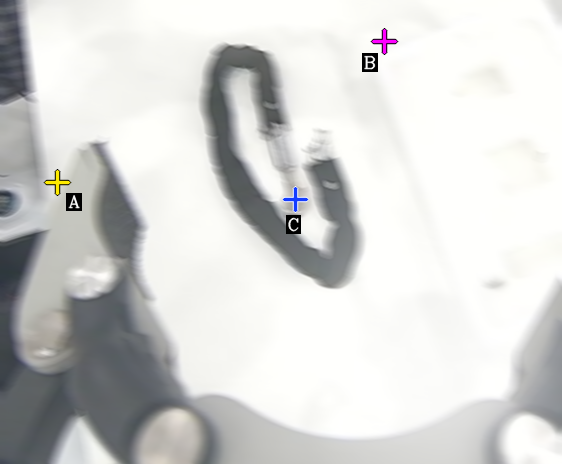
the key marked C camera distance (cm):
50.6
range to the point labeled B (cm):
51.3
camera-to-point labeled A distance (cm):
57.9
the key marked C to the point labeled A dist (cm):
26.9
